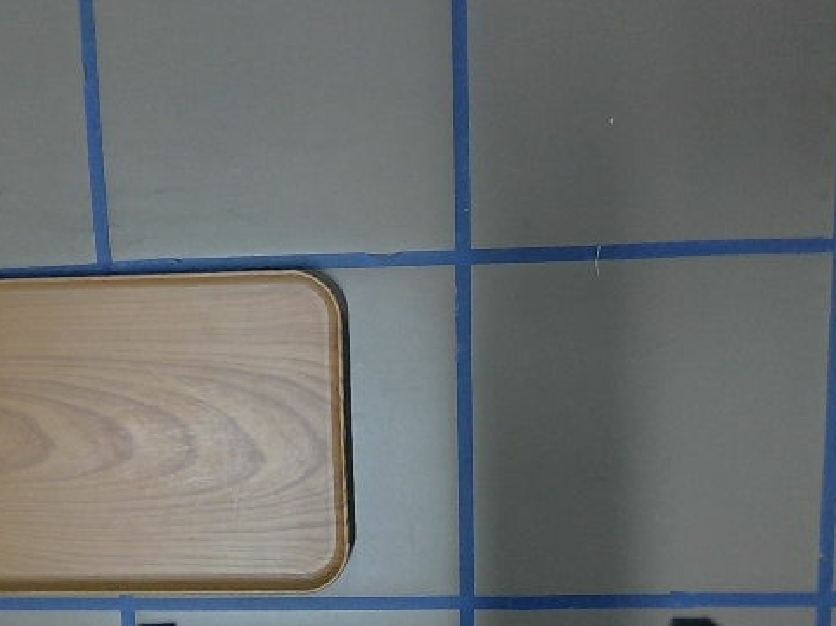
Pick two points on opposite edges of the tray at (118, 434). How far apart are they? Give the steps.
Real size ≈ 22.3 cm
Edge pixels: (118, 276), (127, 591)
Size in the image = √((127 - 118)² + (591 - 276)²) = 315 px
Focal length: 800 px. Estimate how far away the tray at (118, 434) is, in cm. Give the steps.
Distance = focal length × real size / size in the image = 800 × 22.3 / 315 = 56.6 cm
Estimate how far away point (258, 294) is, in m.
0.538
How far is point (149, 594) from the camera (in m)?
0.569
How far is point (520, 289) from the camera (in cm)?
52.9
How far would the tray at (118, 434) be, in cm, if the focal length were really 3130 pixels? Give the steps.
Distance = focal length × real size / size in the image = 3130 × 22.3 / 315 = 221.6 cm
